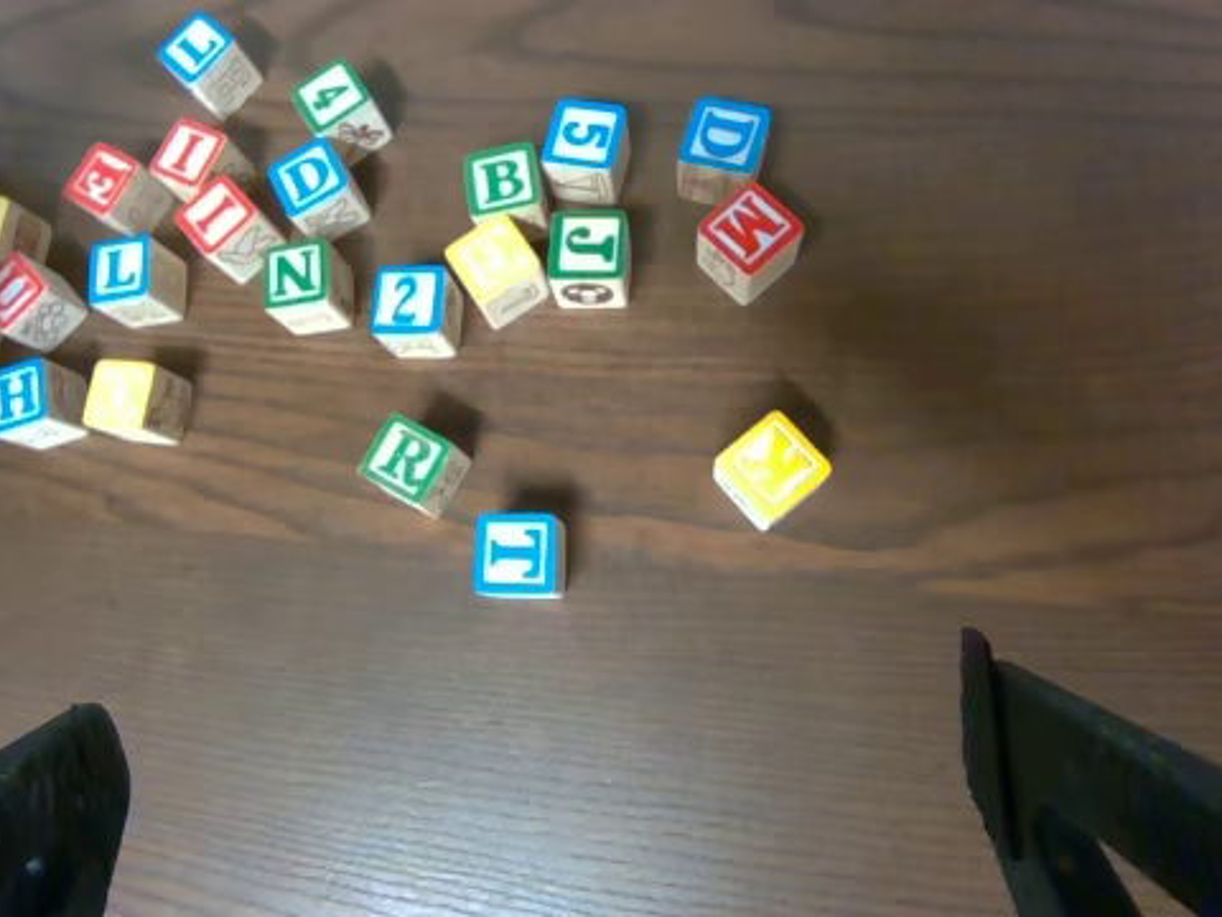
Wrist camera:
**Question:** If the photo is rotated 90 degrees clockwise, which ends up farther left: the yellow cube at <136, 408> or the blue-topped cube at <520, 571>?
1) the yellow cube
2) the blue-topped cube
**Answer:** 2

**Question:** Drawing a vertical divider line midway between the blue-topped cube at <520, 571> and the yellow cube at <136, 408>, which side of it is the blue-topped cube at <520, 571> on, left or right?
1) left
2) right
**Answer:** 2

